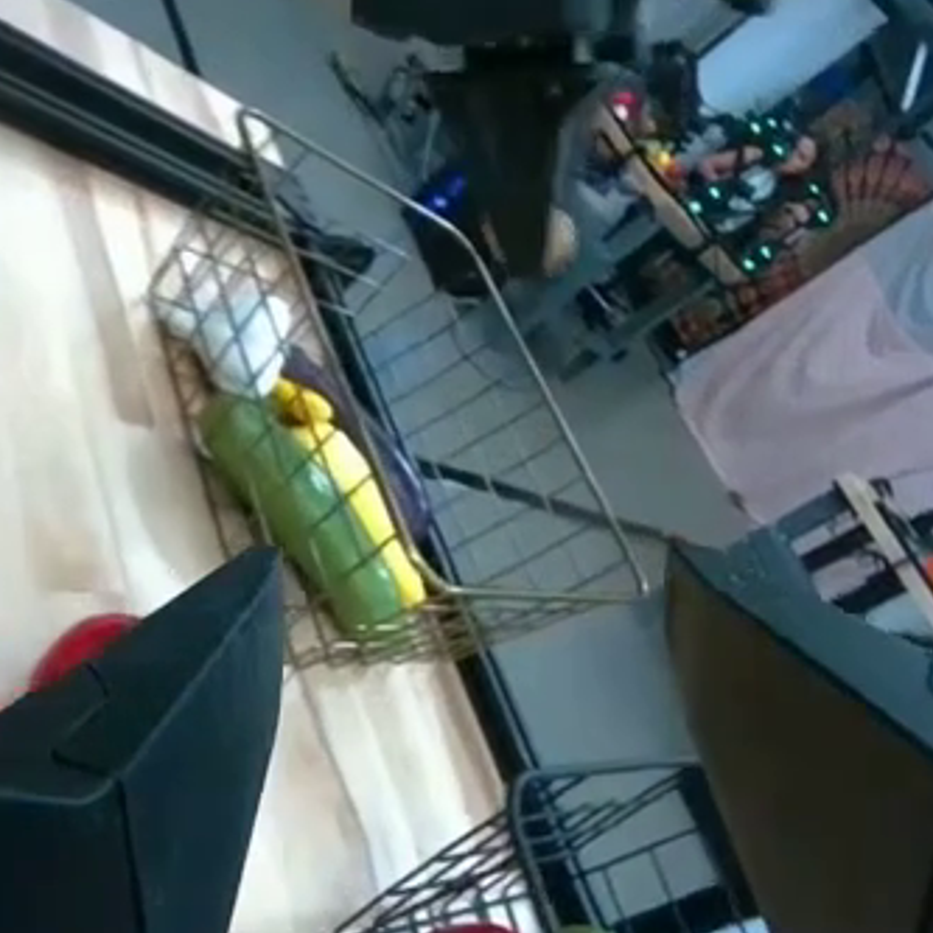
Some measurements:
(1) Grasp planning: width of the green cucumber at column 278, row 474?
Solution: about 42 mm
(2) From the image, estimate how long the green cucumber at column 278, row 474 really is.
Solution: about 147 mm
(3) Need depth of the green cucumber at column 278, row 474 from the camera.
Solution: about 465 mm
